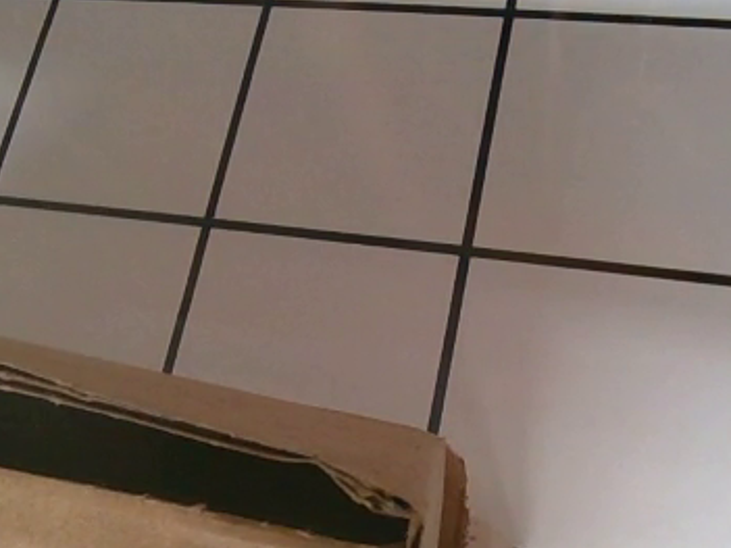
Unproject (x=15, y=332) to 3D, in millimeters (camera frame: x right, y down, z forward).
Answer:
(-134, 23, 319)

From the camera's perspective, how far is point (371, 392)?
0.280 meters

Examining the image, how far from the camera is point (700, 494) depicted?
0.805 feet

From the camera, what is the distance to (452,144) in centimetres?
30.9

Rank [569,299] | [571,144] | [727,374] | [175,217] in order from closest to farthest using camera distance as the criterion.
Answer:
[727,374]
[569,299]
[571,144]
[175,217]

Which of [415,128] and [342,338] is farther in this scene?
[415,128]

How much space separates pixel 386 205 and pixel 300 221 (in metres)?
0.033

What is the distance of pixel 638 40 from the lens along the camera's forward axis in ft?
1.015

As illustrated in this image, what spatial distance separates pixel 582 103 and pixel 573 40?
0.027 meters

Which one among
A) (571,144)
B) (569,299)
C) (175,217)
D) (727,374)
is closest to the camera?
(727,374)

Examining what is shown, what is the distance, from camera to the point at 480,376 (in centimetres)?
27.4

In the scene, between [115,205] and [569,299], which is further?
[115,205]

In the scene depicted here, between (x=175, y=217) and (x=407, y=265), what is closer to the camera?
(x=407, y=265)

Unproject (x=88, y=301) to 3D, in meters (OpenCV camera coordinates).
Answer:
(-0.105, 0.011, 0.317)

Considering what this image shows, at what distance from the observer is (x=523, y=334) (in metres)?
0.276

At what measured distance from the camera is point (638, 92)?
30.1cm

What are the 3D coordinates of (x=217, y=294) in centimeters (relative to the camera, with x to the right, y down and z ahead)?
(-5.4, 0.8, 30.6)

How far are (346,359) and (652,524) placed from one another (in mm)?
114

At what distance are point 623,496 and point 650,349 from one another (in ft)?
0.162

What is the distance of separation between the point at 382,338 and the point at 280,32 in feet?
0.458

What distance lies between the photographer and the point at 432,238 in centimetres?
29.7

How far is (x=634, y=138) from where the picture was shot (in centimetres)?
29.5

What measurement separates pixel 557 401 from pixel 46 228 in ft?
0.688
